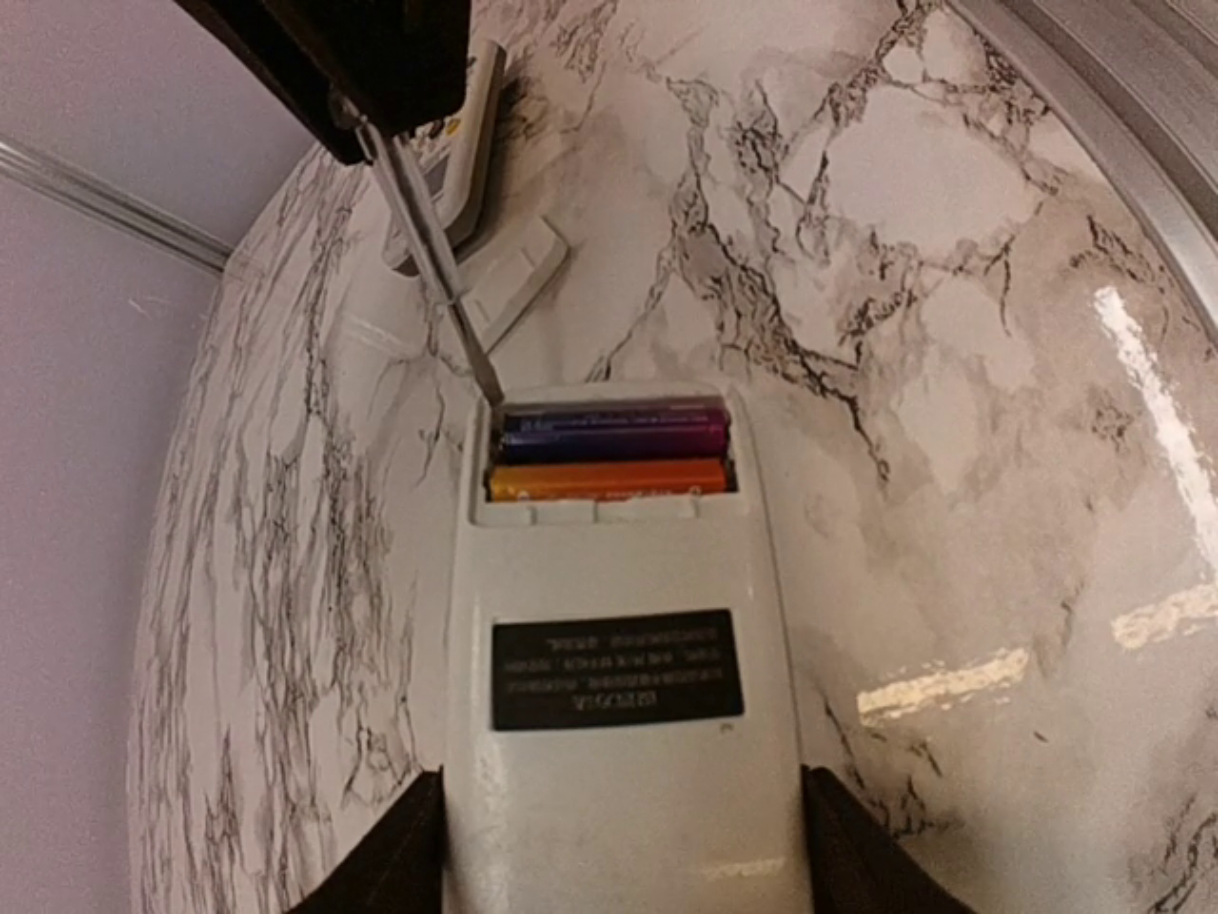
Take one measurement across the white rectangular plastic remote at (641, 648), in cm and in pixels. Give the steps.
Real size ≈ 5.3 cm
Opposite edges: (448, 648), (786, 648)
Size in the image = 786 - 448 = 338 px
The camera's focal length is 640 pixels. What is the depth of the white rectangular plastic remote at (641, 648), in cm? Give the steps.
Depth = focal length × real size / size in the image = 640 × 5.3 / 338 = 10.0 cm
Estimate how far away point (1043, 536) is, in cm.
8.7
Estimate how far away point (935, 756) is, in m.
0.09
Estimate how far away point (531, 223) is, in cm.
20.7
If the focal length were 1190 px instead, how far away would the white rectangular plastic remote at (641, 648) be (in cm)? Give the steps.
Depth = focal length × real size / size in the image = 1190 × 5.3 / 338 = 18.7 cm
